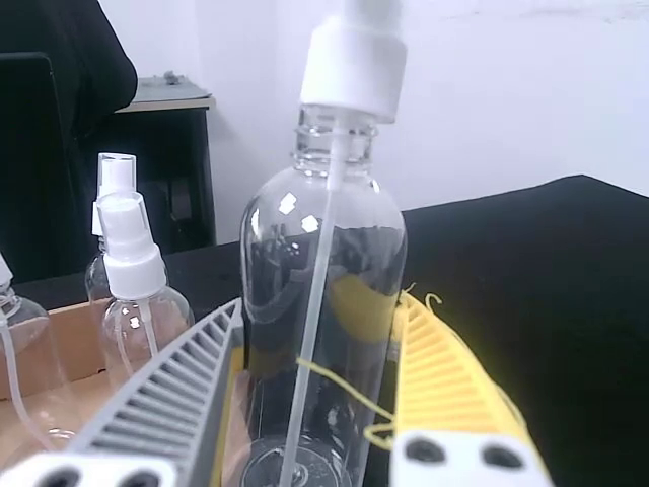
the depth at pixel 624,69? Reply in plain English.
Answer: That's 69cm.
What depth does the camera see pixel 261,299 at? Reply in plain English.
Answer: 11cm or so.
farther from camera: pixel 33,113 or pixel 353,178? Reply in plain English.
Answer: Pixel 33,113 is the farther one.
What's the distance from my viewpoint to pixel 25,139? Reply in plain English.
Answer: 56cm or so.
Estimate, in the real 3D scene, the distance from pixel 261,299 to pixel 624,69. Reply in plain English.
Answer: It comes to 80cm.
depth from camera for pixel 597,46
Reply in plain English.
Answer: 71cm, roughly.
